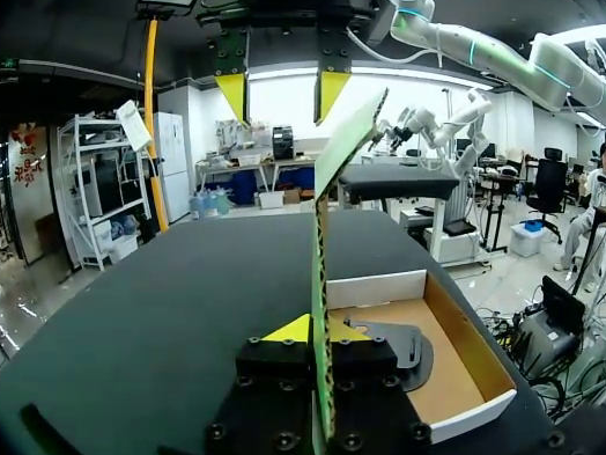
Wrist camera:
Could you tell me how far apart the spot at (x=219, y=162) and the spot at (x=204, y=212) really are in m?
A straight line from the spot at (x=219, y=162) to the spot at (x=204, y=212) would be 1.24 m long.

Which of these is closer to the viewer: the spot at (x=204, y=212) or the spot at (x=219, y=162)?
Of the spot at (x=204, y=212) and the spot at (x=219, y=162), nearest the camera position is the spot at (x=204, y=212).

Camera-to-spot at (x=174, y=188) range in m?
The estimated depth of the spot at (x=174, y=188) from the camera is 3.78 m.

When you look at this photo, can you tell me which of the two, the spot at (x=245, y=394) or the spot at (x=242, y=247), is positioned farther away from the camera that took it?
In this photo, of the spot at (x=245, y=394) and the spot at (x=242, y=247), the more distant one is the spot at (x=242, y=247).

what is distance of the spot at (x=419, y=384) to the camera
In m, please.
The depth at the spot at (x=419, y=384) is 0.16 m.

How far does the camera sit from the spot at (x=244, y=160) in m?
The range from the camera to the spot at (x=244, y=160) is 4.36 m.

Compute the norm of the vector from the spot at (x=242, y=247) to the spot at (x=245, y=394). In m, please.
From the spot at (x=242, y=247) to the spot at (x=245, y=394) it is 0.45 m.

